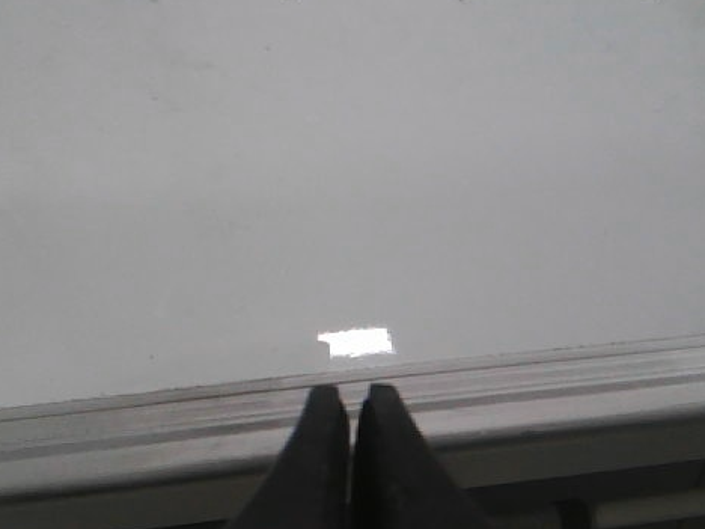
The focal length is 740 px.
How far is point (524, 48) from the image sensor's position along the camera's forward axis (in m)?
0.192

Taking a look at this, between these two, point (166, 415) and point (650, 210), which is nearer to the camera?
point (166, 415)

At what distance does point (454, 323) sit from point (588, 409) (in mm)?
38

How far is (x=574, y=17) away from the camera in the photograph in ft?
0.635

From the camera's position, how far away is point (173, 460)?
16.8cm

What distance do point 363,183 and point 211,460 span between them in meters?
0.074

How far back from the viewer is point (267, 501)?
0.081m

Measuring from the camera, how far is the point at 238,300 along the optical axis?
0.180 meters

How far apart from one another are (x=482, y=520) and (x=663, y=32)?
16.2 cm

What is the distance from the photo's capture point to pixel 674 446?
0.193 m

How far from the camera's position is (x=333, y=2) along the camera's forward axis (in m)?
0.187

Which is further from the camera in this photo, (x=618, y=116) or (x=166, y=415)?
(x=618, y=116)

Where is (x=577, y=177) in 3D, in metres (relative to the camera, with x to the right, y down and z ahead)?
(0.058, -0.023, 0.191)

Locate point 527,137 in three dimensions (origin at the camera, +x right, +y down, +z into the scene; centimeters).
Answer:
(4.5, -3.3, 19.0)

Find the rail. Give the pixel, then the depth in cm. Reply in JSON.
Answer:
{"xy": [547, 395], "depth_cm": 18.5}

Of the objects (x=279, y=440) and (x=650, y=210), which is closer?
(x=279, y=440)

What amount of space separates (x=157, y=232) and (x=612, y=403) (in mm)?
118

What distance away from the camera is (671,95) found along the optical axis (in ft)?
0.641
